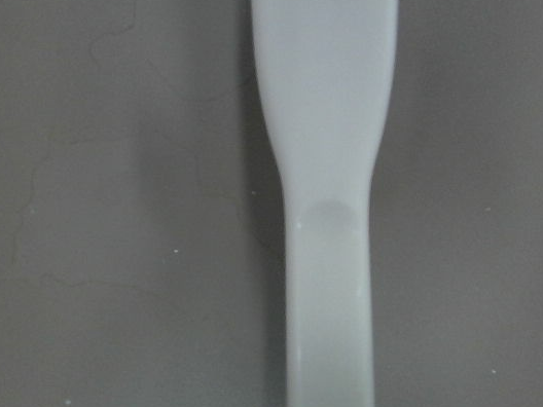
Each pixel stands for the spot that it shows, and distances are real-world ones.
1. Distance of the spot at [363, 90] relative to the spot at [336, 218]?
That's roughly 36 millimeters.
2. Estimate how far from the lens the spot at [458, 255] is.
Maybe 234 millimeters.
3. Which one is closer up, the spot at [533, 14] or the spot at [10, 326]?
The nearer one is the spot at [533, 14].
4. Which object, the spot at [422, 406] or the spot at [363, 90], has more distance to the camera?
Probably the spot at [422, 406].
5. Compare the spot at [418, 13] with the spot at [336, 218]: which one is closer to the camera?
Pretty sure it's the spot at [336, 218].
